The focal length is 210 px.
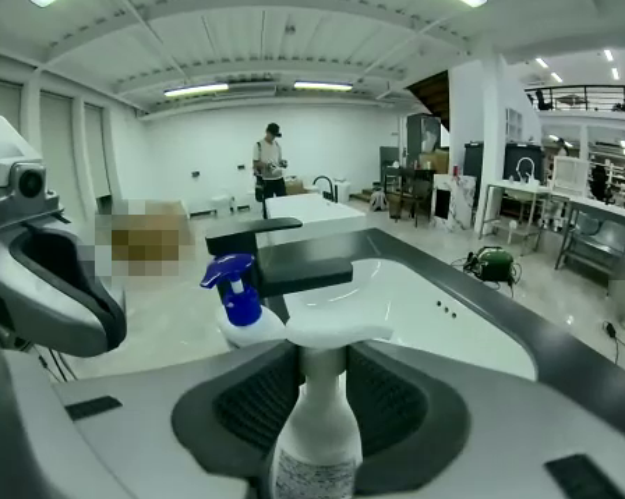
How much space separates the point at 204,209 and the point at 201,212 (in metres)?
0.099

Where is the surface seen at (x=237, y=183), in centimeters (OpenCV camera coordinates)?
(-182.1, -159.1, 482.9)

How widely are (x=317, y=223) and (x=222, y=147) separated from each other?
4.077 m

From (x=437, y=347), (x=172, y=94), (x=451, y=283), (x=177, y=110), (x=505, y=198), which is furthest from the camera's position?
(x=177, y=110)

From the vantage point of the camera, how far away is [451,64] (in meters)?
2.392

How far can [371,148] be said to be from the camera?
16.188 ft

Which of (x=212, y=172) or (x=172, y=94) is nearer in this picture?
(x=172, y=94)

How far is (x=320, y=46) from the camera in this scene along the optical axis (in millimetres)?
2624

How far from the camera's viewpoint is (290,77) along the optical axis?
141.64 inches

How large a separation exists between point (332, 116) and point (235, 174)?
2.778m

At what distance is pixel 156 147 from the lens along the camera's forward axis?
4.155m

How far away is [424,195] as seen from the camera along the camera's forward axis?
331.0 cm

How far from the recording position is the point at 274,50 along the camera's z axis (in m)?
2.683

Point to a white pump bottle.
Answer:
(315, 443)

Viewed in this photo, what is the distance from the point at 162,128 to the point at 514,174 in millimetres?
7009

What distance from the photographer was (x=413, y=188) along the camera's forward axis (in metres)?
3.490

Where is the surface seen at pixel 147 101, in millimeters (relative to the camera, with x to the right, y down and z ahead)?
(-3802, -3294, 3444)

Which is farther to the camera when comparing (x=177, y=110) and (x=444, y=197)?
(x=177, y=110)
